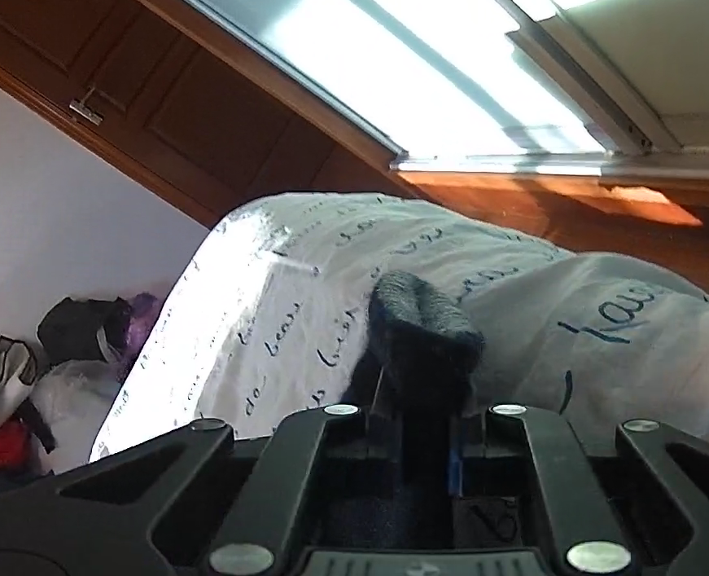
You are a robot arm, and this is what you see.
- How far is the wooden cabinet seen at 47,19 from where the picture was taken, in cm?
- 201.1 cm from the camera.
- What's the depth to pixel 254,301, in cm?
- Around 36.6 cm.
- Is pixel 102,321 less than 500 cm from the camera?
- yes
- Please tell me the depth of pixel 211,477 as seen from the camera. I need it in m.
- Maybe 0.082 m.
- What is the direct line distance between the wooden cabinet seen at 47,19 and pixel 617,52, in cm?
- Roughly 220.9 cm in a straight line.
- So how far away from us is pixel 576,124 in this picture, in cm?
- I'd estimate 80.8 cm.
